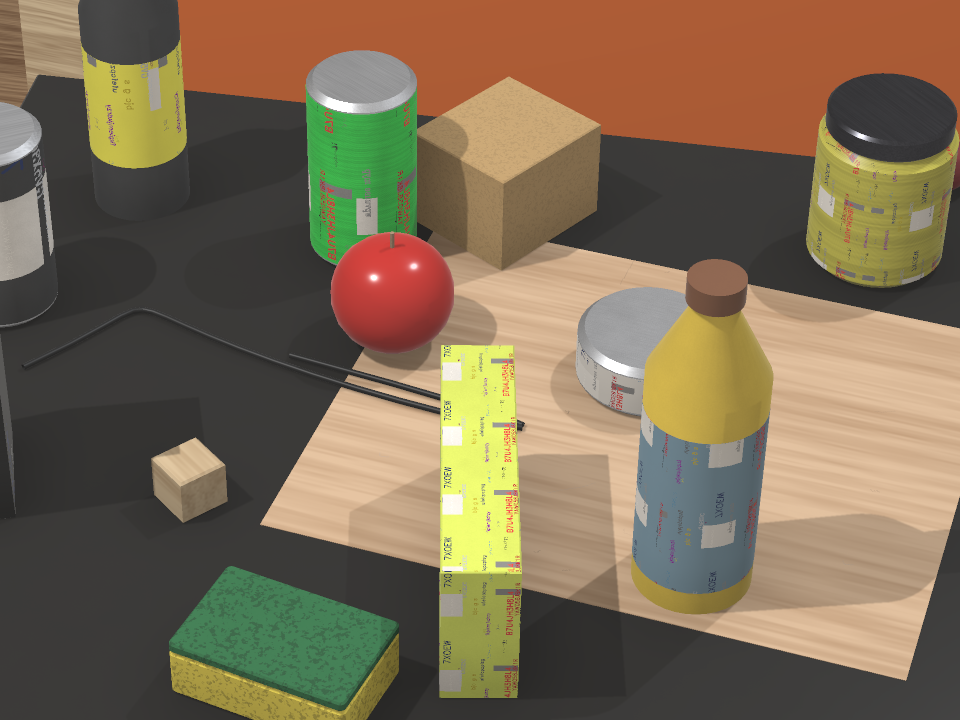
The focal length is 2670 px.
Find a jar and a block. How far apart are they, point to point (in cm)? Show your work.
Jar: pixel (883, 180), depth: about 157.4 cm
Block: pixel (189, 479), depth: about 144.1 cm
Offset in the image plane: about 42.9 cm
Depth offset = 157.4 - 144.1 = 13.3 cm
Straight-line distance = sqrt(offset in the image plane^2 + depth offset^2) = sqrt(42.9^2 + 13.3^2) = 44.9 cm
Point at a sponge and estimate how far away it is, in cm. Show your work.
Location: (282, 652)
Edges: (184, 622), (385, 690)
Size in the image = sqrt((385 - 184)^2 + (690 - 622)^2) = 212 px
Real size: about 10.7 cm
Distance = focal length * real size / size in the image = 2670 * 10.7 / 212 = 134.8 cm
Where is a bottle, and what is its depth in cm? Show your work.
Location: (702, 450)
Edges: (640, 431), (766, 441)
Size in the image = sqrt((766 - 640)^2 + (441 - 431)^2) = 126 px
Real size: about 6.4 cm
Distance = focal length * real size / size in the image = 2670 * 6.4 / 126 = 135.6 cm
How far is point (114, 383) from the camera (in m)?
1.548
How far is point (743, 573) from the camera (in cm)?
140.4
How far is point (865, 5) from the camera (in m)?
1.821
